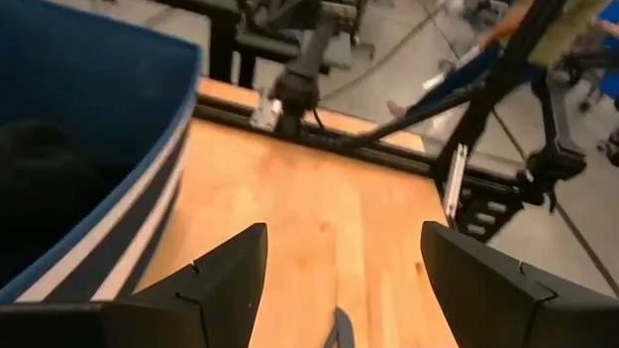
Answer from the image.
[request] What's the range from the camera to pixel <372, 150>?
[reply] Roughly 75.9 centimeters from the viewpoint.
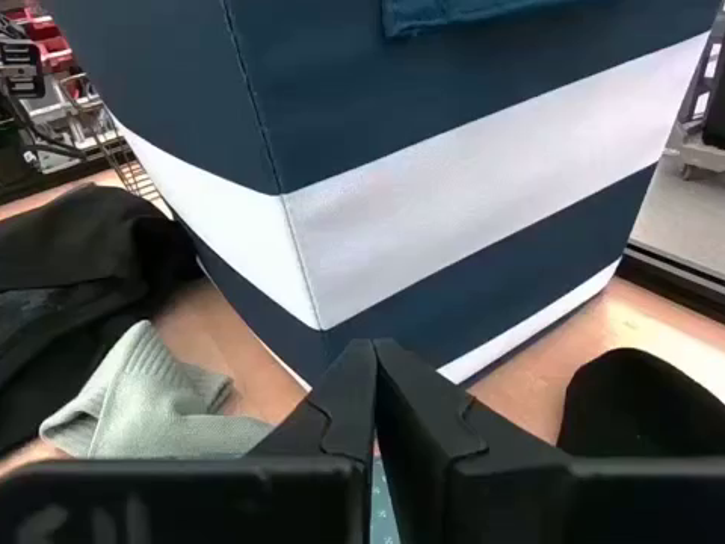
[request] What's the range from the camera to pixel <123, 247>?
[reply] Roughly 33.8 centimeters from the viewpoint.
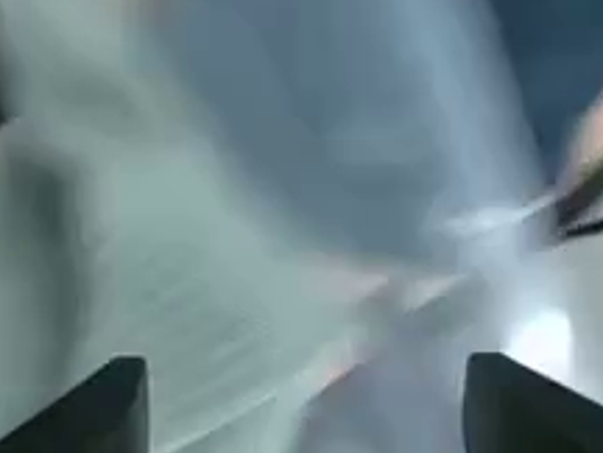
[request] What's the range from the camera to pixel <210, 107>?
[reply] Roughly 27.8 centimeters from the viewpoint.
